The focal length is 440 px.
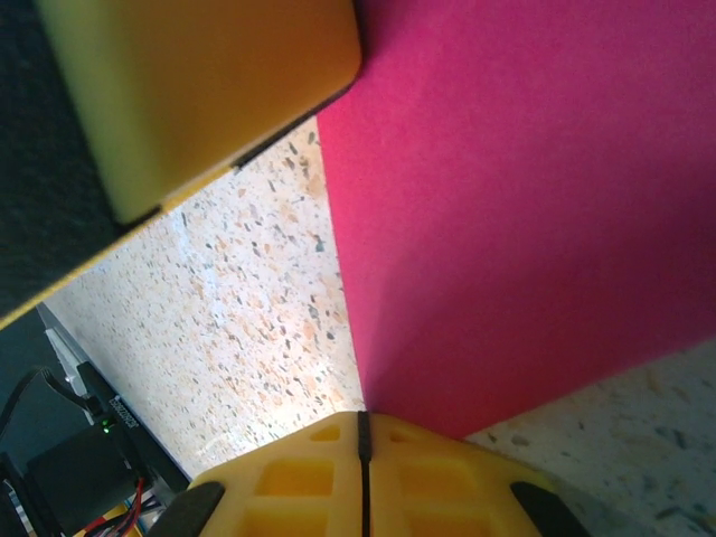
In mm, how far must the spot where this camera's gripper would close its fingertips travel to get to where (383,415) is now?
10

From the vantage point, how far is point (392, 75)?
5.8 cm

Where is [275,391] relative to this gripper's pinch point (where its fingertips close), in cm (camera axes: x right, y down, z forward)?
(-2.6, -0.1, 3.3)

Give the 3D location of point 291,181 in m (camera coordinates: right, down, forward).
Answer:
(-0.013, -0.017, 0.083)

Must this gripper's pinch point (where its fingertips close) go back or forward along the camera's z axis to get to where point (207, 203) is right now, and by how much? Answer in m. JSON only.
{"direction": "forward", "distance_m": 0.018}

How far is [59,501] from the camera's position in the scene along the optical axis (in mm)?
291

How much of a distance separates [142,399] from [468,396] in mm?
270

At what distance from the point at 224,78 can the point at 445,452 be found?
62 mm

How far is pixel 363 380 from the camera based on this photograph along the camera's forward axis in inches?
3.57

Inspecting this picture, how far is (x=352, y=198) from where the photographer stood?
73mm

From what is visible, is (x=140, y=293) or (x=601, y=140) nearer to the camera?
(x=601, y=140)

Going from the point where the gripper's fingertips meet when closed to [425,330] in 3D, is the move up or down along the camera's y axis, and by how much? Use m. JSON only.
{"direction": "up", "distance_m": 0.025}

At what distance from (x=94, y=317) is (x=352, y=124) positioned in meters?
0.290

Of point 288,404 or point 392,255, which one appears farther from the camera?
point 288,404

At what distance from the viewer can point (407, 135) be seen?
60 millimetres

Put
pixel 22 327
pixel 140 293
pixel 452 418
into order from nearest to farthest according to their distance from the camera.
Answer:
pixel 452 418, pixel 140 293, pixel 22 327

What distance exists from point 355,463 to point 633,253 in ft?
0.159

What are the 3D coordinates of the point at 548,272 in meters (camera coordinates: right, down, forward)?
(0.023, 0.000, 0.054)

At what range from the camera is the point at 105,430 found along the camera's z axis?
326mm

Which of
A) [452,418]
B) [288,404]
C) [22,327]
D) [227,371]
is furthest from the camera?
[22,327]

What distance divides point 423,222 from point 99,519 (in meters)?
0.373

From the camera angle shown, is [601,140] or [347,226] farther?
[347,226]

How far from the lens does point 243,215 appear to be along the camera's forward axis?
0.100 m

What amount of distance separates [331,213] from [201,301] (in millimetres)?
79

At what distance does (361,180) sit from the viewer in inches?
2.75

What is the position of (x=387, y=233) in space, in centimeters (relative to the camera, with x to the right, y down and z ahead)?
(0.4, -0.6, 7.0)

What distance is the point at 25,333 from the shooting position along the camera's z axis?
53.1 centimetres
